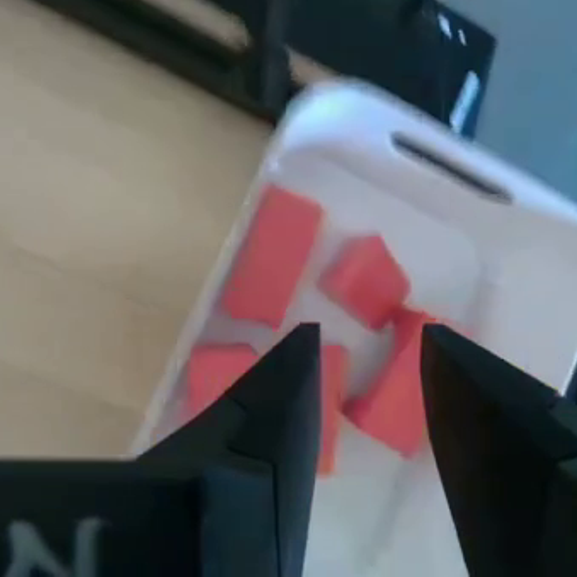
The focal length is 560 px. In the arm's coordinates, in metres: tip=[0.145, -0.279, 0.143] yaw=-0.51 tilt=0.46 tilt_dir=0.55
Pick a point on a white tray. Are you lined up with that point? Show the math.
White tray: at (516, 220)
Where the gripper would land: (258, 321)
Offset right in the image ≈ 0.107 m
Offset up in the image ≈ 0.044 m
Image right, in the arm's axes = (cos(yaw), sin(yaw)) = (cos(-0.51), sin(-0.51)) = (0.873, -0.488)
Image up, in the arm's axes = (-sin(yaw), cos(yaw)) = (0.488, 0.873)
Move = offset right · image right + offset up · image up = 0.107 · (0.873, -0.488) + 0.044 · (0.488, 0.873) = (0.115, -0.014) m
Goal = tip + move = (0.145, -0.279) + (0.115, -0.014) = (0.260, -0.293) m
Length of the move = √(0.115² + (-0.014)²) = 0.116 m
Lined up (within 0.02 m)? 0.116 ≥ 0.02, so no
